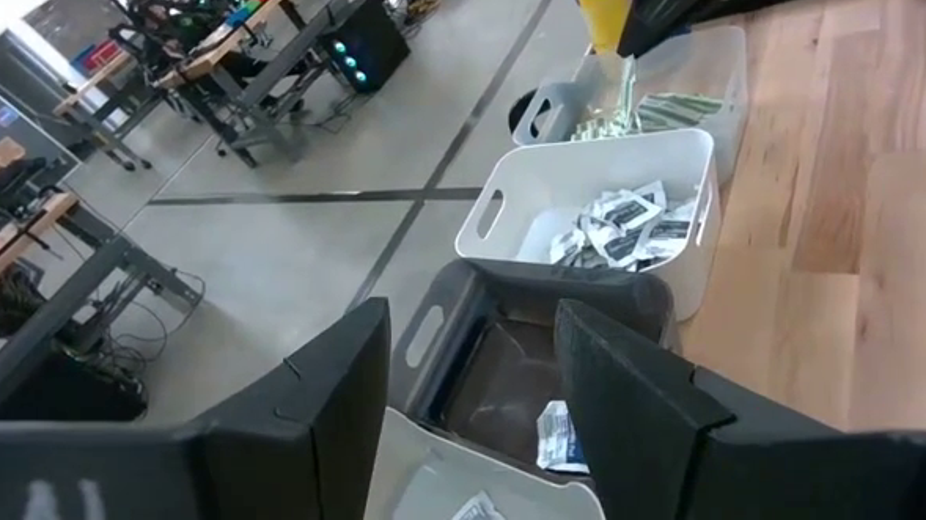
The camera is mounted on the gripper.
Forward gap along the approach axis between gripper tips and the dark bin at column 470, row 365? 29.9 cm
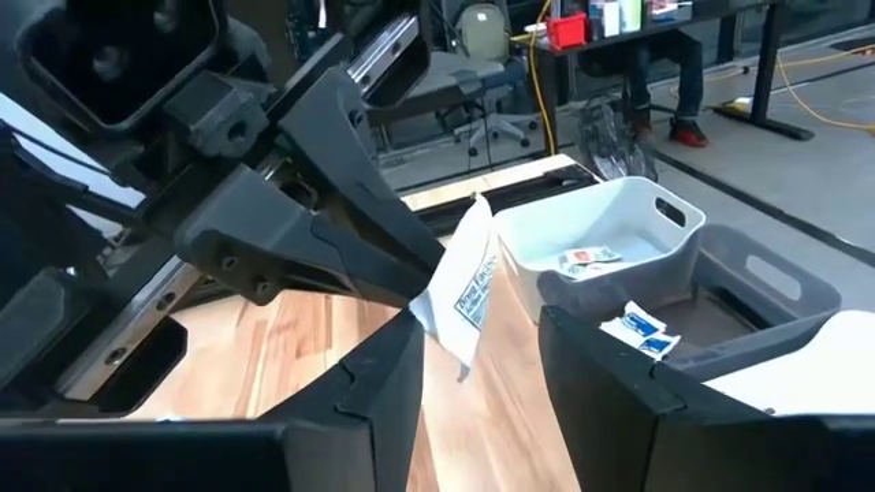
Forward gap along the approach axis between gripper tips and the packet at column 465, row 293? 0.8 cm
